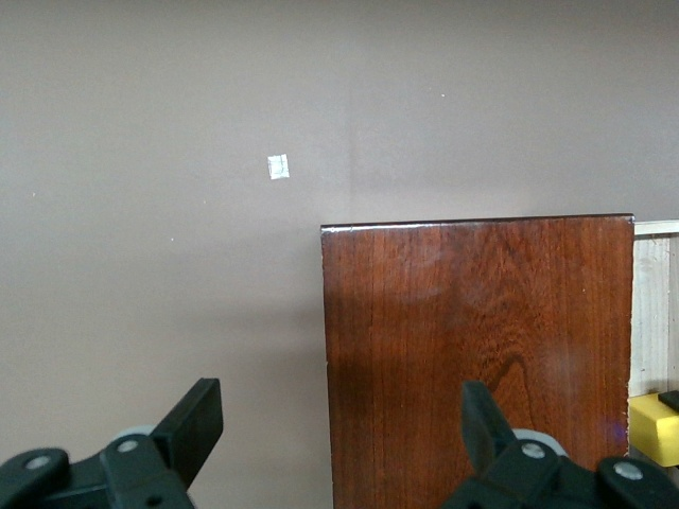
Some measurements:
sensor-to-point at (85,266) distance	53 cm.
sensor-to-block located at (653,427) distance	40 cm.
sensor-to-point at (99,178) distance	52 cm.
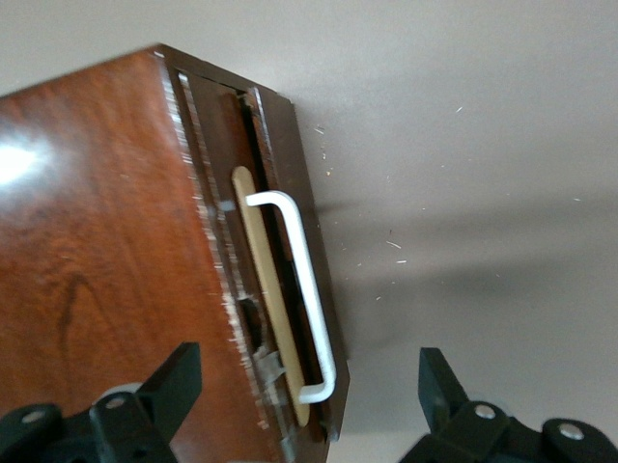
sensor-to-handle located at (310,290) distance	27 cm.
sensor-to-point at (555,232) distance	37 cm.
sensor-to-point at (368,347) distance	44 cm.
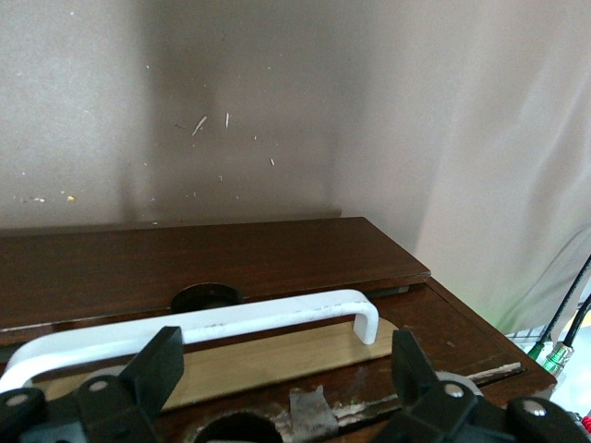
sensor-to-point at (452,389) distance	11 cm.
sensor-to-point at (512,372) distance	20 cm.
sensor-to-white handle located at (231,323) distance	16 cm.
